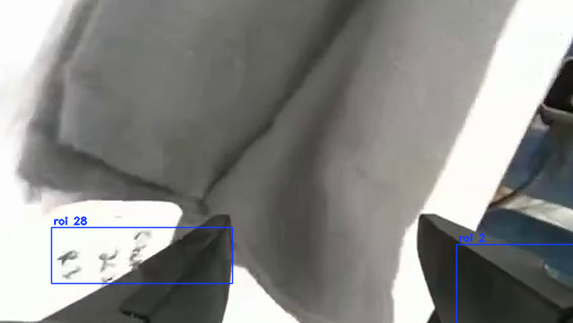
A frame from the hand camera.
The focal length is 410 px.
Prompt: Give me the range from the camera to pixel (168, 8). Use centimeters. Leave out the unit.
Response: 11.9

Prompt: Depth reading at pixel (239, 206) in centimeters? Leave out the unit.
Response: 13.6

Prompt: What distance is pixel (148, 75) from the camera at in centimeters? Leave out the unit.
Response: 12.2

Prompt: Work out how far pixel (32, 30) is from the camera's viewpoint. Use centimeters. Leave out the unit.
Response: 10.7

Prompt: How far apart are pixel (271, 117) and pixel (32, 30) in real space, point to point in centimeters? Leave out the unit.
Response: 7.5

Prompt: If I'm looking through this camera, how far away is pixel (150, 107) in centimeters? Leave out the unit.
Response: 12.6

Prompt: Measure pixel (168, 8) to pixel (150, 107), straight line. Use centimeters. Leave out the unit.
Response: 3.0

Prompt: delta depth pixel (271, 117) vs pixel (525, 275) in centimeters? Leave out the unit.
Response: 7.5

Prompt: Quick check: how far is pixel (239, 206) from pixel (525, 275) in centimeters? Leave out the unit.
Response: 8.8

